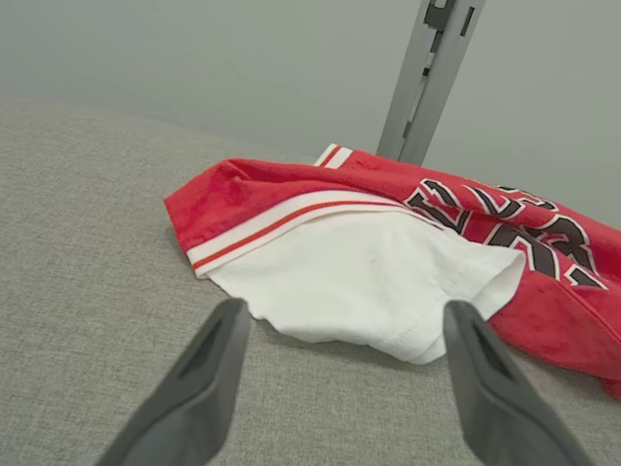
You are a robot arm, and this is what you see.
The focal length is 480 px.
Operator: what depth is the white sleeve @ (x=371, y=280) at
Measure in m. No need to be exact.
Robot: It's 0.24 metres away.
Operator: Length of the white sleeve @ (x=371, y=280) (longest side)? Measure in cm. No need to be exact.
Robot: Roughly 14 centimetres at its longest.
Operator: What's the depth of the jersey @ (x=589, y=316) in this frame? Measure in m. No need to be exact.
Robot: Approximately 0.24 metres.
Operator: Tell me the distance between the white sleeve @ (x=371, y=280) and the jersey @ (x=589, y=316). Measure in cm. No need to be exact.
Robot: I'd say 11 centimetres.
